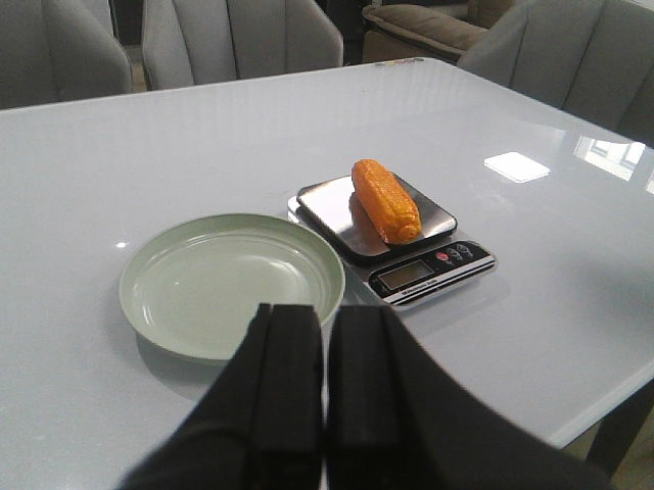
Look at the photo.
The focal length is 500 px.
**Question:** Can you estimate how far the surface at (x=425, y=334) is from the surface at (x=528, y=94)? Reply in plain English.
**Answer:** The real-world distance between the surface at (x=528, y=94) and the surface at (x=425, y=334) is approximately 90.2 cm.

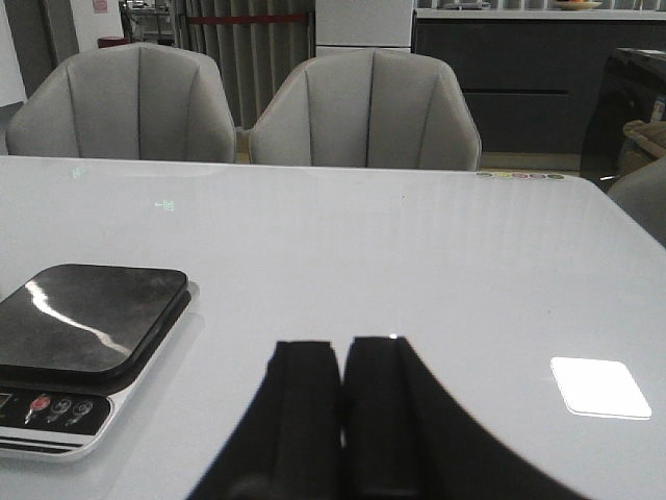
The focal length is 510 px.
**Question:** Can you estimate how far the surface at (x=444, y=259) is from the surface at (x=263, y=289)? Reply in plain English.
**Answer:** The real-world distance between the surface at (x=263, y=289) and the surface at (x=444, y=259) is approximately 20.5 cm.

